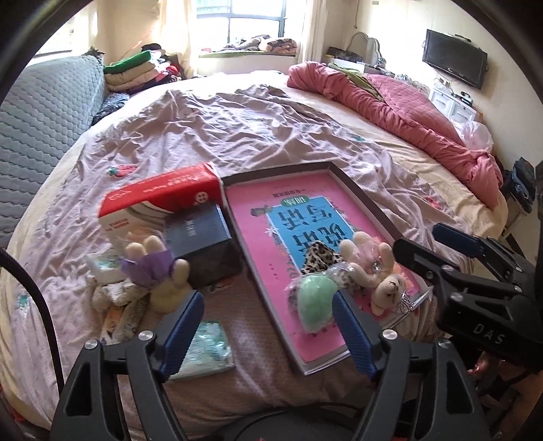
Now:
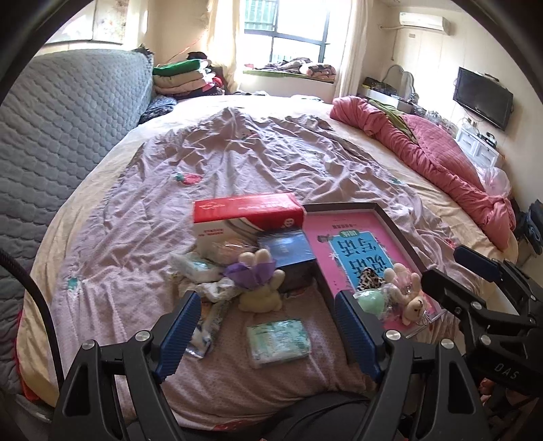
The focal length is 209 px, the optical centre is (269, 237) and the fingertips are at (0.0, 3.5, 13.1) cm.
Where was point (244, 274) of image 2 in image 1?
[134, 271]
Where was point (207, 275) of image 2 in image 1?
[112, 274]
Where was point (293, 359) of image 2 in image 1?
[210, 373]
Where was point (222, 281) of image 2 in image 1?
[126, 280]
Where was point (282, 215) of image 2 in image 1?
[191, 189]
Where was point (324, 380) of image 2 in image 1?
[263, 396]
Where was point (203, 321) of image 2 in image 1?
[114, 328]
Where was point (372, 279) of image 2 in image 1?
[322, 256]
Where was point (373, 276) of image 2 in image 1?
[323, 253]
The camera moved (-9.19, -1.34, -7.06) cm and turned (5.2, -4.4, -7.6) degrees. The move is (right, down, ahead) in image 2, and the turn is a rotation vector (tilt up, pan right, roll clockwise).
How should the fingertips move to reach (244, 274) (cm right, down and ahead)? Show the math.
In image 1: (134, 271)
Lens distortion: too large to triangulate
Depth ~ 24.8 cm
Right of the camera ~ -3.0 cm
Down from the camera ~ 4.6 cm
From the fingertips = (right, down, depth) - fingertips = (-3.0, 4.6, 24.8) - (0.0, 3.5, 13.1) = (-3.0, 1.1, 11.7) cm
Between the fingers? no
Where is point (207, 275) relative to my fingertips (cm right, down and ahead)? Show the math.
In image 1: (112, 274)
Lens distortion: too large to triangulate
Depth ~ 27.5 cm
Right of the camera ~ -8.6 cm
Down from the camera ~ 5.2 cm
From the fingertips = (right, down, depth) - fingertips = (-8.6, 5.2, 27.5) - (0.0, 3.5, 13.1) = (-8.6, 1.7, 14.4) cm
Between the fingers? no
